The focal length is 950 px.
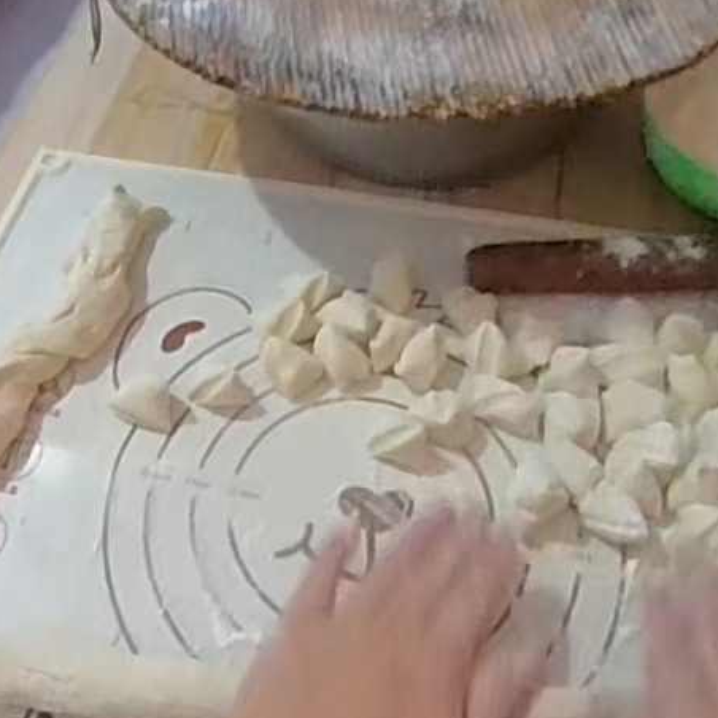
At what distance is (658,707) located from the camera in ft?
1.178

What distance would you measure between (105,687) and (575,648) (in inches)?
7.67

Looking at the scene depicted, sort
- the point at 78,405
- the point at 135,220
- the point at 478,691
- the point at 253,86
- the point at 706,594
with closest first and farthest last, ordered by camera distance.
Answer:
1. the point at 478,691
2. the point at 706,594
3. the point at 253,86
4. the point at 78,405
5. the point at 135,220

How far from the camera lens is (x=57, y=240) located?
537 millimetres

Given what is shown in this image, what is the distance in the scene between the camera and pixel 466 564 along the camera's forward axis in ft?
1.292

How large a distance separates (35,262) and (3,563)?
17.9 centimetres

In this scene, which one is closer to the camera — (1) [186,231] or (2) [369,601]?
(2) [369,601]

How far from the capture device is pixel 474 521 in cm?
41.9

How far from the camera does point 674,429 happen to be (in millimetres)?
474

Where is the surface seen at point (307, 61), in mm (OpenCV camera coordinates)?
(-25, -141, 441)

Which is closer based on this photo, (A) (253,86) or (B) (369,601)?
(B) (369,601)

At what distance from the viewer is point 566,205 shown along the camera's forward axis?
1.904 feet

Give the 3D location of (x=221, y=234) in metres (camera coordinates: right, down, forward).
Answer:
(-0.081, -0.073, 0.548)

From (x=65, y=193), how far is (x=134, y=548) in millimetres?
235

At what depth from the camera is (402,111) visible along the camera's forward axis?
42.3cm

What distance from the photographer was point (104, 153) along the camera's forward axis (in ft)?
1.924

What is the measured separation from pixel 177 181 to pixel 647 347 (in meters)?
0.285

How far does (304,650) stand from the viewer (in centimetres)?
34.7

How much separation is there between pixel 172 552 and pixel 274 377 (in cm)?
9.9

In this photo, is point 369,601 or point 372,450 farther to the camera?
point 372,450

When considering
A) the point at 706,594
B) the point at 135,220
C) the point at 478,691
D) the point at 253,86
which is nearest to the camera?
the point at 478,691

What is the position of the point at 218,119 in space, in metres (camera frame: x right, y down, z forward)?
(-0.092, -0.156, 0.608)

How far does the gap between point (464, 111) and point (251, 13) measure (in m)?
0.123
